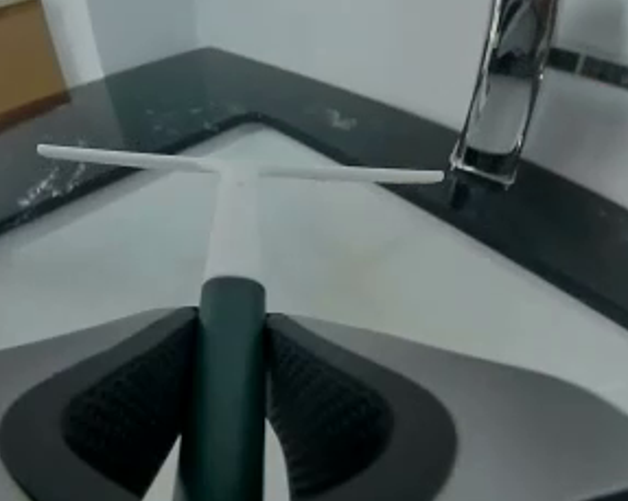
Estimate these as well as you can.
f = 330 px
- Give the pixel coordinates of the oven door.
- Oven door not visible
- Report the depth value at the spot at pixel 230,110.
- 32.6 cm
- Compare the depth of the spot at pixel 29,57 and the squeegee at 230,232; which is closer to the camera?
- The squeegee at 230,232
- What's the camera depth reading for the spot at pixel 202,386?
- 9.8 cm
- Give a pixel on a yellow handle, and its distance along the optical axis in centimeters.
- Not in this picture
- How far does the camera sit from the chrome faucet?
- 19.0 cm
